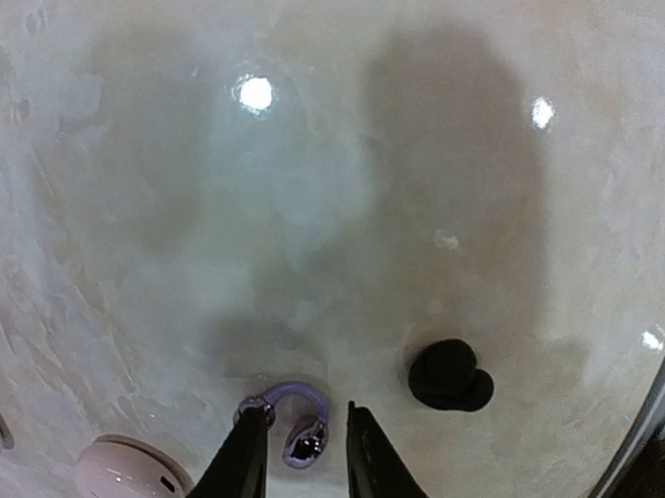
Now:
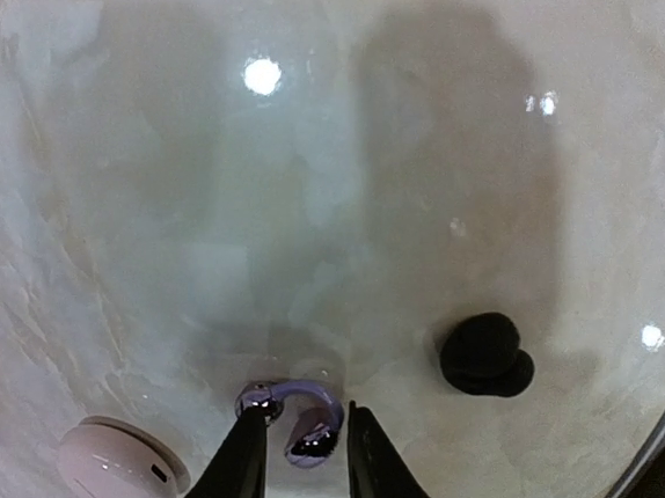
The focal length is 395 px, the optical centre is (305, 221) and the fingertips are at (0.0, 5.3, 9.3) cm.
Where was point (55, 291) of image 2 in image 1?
[70, 325]
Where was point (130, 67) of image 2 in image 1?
[131, 135]
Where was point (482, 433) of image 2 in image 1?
[454, 443]
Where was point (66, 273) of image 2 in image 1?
[81, 310]
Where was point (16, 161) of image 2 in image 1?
[32, 213]
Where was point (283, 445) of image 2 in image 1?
[280, 448]
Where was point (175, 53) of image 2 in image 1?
[172, 122]
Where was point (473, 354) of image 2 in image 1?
[435, 377]
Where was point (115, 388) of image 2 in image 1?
[126, 409]
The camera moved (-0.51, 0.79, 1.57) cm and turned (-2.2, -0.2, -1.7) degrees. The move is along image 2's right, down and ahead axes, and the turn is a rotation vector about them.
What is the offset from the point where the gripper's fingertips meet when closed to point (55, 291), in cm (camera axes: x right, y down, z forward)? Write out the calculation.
Match in image 1: (70, 325)
Lens distortion: significant, but it mostly cancels in the depth
Without the rotation = (70, 325) rotated by (2.2, 0.2, 1.7) degrees = (71, 302)
Parallax in x = 71 − 55 = 16 px
Pixels from centre = 71 − 305 = -234 px
Depth = (focal length × move right − pixels from centre × move ahead) ÷ parallax = (395 × (-0.51) − (-234) × 1.57) ÷ 16 = (-201.45 − (-367.38)) ÷ 16 = 165.93 ÷ 16 = 10.4 cm
Right of the camera ≈ -7.7 cm
Down from the camera ≈ 2.2 cm
Offset = (right, down, depth) − fingertips = (-7.7, 2.2, 10.4) − (0.0, 5.3, 9.3) = (-7.7, -3.1, 1.1) cm
Between the fingers? no
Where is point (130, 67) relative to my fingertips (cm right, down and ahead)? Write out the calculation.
Match in image 1: (131, 135)
Lens distortion: too large to triangulate
Estimated depth ≈ 8.0 cm
Right of the camera ≈ -4.0 cm
Down from the camera ≈ -3.6 cm
Offset = (right, down, depth) − fingertips = (-4.0, -3.6, 8.0) − (0.0, 5.3, 9.3) = (-4.0, -8.9, -1.3) cm
Between the fingers? no
